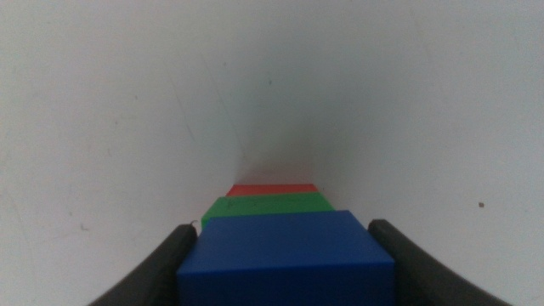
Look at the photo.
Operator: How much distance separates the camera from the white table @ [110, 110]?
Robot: Around 23.1 centimetres
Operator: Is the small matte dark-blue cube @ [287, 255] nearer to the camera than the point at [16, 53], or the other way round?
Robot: The small matte dark-blue cube @ [287, 255]
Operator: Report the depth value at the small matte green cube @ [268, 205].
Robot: Around 18.5 centimetres
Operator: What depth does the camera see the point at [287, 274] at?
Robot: Around 9.6 centimetres
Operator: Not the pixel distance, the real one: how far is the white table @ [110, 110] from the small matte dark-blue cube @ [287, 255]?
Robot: Around 17.0 centimetres
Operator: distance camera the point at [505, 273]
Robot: Around 23.9 centimetres
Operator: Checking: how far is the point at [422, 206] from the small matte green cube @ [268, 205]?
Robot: Around 10.8 centimetres
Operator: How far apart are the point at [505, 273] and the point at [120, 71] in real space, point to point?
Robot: Around 26.4 centimetres
